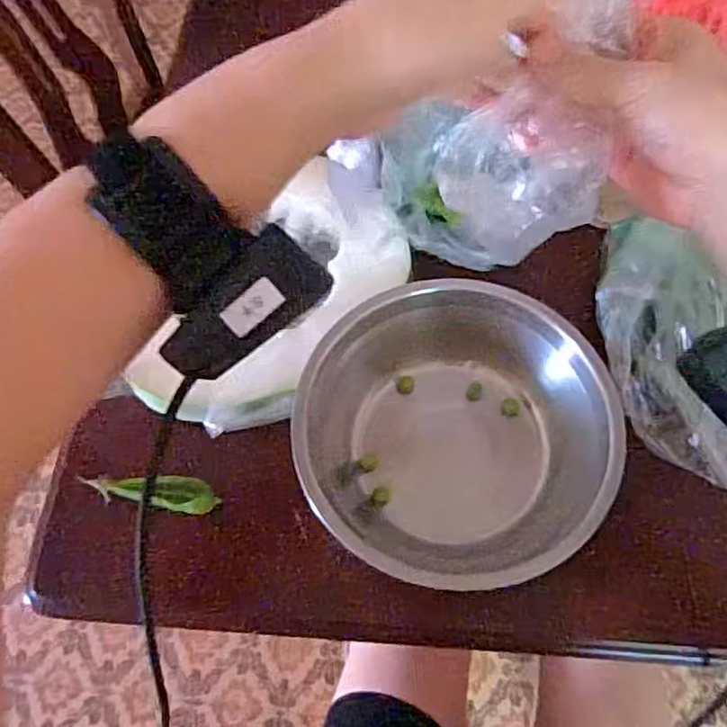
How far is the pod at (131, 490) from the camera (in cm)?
42.6
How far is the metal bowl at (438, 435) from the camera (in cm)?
42.0
